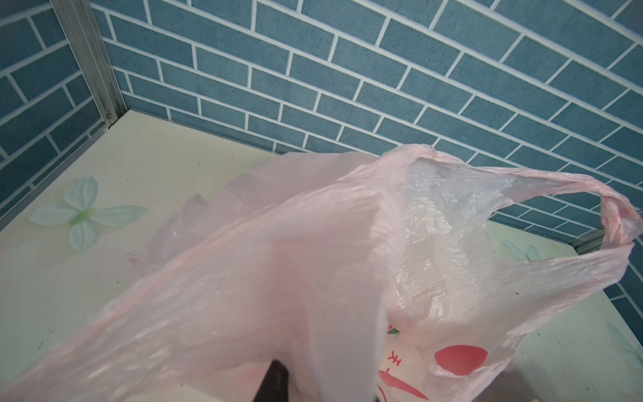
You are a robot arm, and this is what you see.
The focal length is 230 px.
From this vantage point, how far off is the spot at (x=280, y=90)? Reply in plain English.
Its depth is about 423 millimeters.

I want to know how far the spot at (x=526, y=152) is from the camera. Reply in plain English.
About 495 millimeters.

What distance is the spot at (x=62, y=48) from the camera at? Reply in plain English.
347 millimeters.

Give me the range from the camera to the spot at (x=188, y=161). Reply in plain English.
Looks like 395 millimeters.

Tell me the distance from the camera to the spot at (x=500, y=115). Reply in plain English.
The spot at (x=500, y=115) sits about 444 millimeters away.

